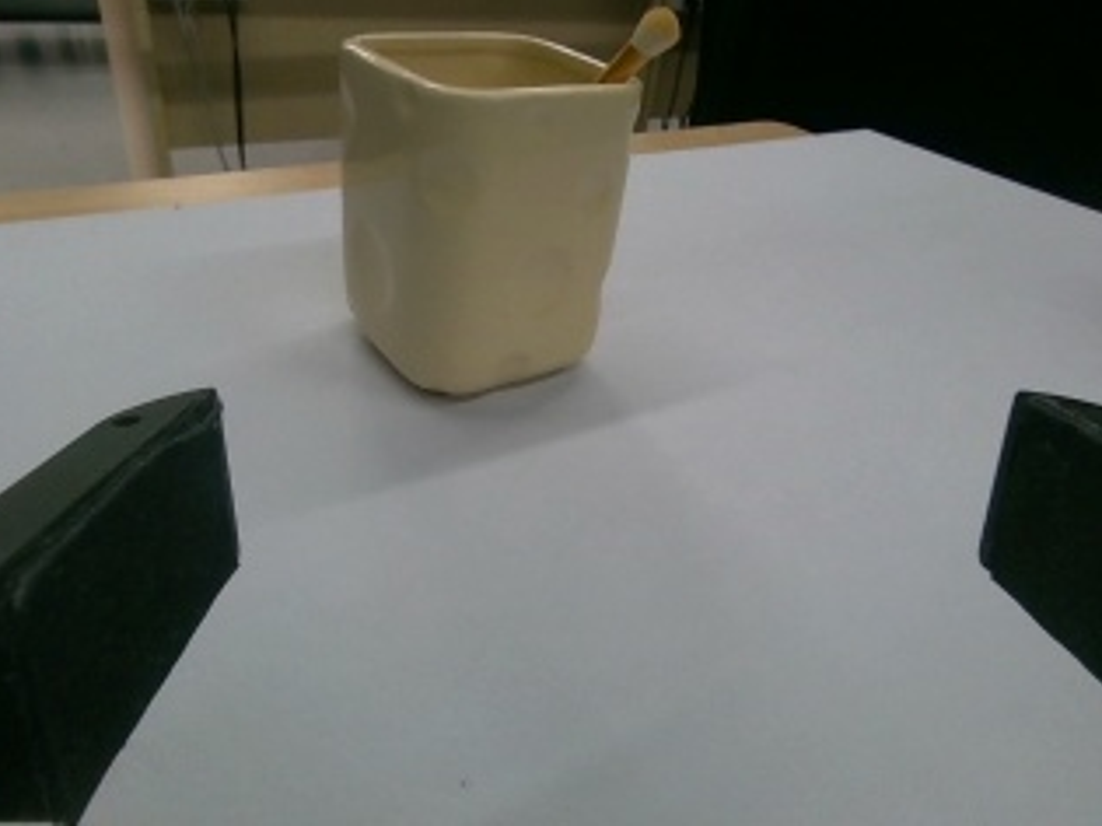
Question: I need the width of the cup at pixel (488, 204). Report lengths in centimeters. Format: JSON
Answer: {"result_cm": 9.8}

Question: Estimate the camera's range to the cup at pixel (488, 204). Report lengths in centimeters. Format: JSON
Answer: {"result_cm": 23.3}

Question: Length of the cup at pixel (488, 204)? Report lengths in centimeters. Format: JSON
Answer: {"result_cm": 13.7}

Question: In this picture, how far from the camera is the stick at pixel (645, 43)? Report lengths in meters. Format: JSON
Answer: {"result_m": 0.243}

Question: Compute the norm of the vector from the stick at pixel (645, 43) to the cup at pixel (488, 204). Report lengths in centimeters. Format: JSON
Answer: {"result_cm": 7.5}

